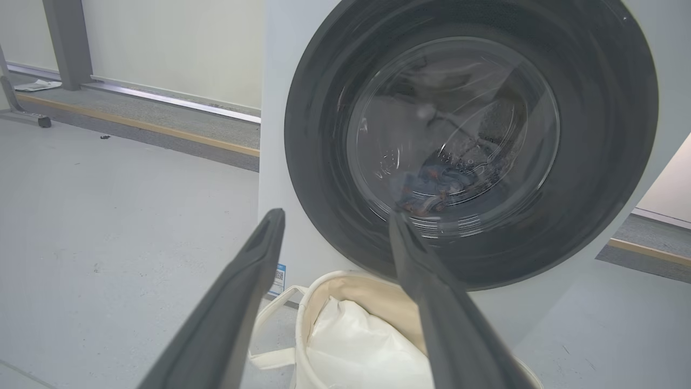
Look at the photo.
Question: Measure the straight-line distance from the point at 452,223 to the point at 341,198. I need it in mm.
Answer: 174 mm

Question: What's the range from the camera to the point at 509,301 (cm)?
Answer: 44.8 cm

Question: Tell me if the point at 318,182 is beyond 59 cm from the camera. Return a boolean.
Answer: false

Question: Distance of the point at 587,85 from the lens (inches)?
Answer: 11.3 in

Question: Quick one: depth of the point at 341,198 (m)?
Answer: 0.418 m

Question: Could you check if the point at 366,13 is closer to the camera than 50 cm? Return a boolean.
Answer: true

